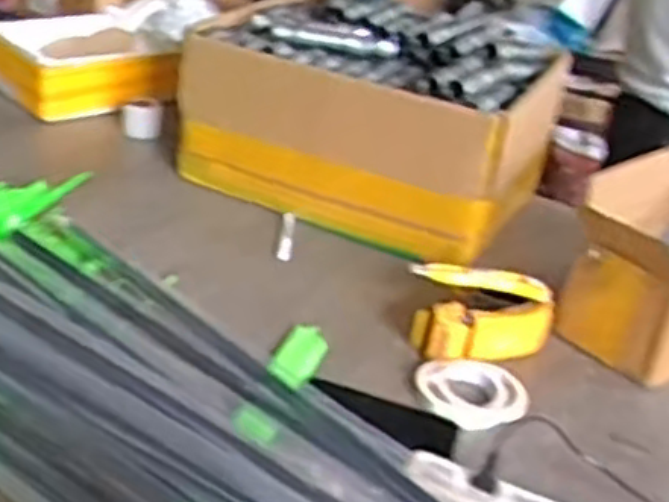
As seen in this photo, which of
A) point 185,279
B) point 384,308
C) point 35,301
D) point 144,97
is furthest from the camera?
point 144,97

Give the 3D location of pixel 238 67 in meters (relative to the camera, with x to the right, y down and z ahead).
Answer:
(-0.124, -0.239, 1.271)

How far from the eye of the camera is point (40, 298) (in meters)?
1.008

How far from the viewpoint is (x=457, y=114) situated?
1.148 m

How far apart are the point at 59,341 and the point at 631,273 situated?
22.87 inches

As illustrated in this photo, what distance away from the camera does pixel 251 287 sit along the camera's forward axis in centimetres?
117.6

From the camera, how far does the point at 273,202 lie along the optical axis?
1315 millimetres

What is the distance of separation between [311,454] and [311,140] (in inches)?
20.07

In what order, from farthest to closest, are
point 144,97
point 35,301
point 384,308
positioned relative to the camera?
point 144,97 > point 384,308 > point 35,301

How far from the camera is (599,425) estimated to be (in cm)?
108.6

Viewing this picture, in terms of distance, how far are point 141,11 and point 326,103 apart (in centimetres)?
51.7

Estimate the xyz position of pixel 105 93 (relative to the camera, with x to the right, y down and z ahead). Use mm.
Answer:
(-348, -240, 1476)

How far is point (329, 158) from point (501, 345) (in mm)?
336

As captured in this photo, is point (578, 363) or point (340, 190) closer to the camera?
point (578, 363)

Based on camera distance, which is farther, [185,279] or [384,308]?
[185,279]

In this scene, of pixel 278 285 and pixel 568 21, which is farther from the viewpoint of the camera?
pixel 568 21

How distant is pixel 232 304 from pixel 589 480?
0.446 metres

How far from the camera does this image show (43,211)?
122.5 centimetres

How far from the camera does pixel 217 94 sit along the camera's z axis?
130.3 cm

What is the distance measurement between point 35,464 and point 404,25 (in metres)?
0.765

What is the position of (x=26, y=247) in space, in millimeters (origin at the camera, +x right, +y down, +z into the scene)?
(-357, -3, 1126)

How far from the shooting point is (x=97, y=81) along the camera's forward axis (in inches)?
57.59

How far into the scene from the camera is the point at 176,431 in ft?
2.807
